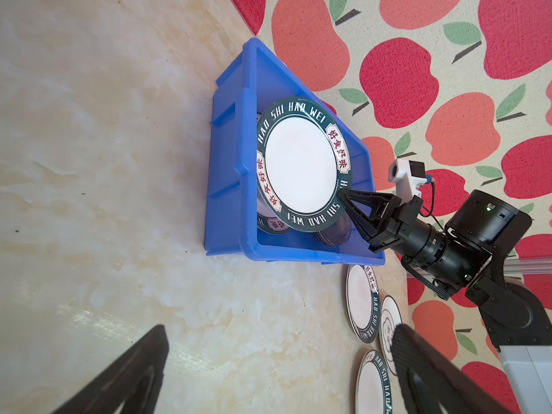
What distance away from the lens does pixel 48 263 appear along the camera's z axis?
0.181 m

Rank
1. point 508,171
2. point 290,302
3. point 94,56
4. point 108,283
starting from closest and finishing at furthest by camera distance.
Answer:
point 108,283
point 94,56
point 290,302
point 508,171

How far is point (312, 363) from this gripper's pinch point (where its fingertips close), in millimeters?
351

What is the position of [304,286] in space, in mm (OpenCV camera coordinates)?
(51, 131, 410)

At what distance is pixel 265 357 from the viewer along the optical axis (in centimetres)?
31.6

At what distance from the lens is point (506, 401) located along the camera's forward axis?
612 millimetres

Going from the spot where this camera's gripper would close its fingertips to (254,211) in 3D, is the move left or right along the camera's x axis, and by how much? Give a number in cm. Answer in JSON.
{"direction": "left", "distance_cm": 2.1}

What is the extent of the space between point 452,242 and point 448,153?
0.353 m

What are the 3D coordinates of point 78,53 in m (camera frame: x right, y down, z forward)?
(-0.188, -0.137, 0.222)

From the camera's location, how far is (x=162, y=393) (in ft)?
0.722

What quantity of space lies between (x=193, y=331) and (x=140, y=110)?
0.230 metres

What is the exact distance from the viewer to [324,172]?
35.7 cm

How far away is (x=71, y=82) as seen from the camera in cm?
21.4

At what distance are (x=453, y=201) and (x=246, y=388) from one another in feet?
2.309

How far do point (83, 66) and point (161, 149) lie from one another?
0.094 meters

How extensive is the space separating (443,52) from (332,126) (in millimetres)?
279

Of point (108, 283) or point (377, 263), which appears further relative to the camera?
point (377, 263)

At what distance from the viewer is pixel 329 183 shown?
361mm

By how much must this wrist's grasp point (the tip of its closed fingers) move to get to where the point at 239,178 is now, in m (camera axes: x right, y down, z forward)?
(-0.036, -0.075, 0.131)

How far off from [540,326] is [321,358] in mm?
288

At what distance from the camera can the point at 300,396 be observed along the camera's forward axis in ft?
1.144

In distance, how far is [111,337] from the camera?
0.200 meters

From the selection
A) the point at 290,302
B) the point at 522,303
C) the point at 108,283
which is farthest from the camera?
the point at 290,302

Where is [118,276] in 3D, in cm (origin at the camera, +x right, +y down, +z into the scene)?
(-14.1, 5.8, 21.2)

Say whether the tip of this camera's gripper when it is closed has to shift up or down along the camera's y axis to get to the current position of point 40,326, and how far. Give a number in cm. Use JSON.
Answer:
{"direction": "down", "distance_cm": 3.1}

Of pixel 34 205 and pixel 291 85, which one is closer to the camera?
pixel 34 205

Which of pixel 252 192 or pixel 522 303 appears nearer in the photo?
pixel 252 192
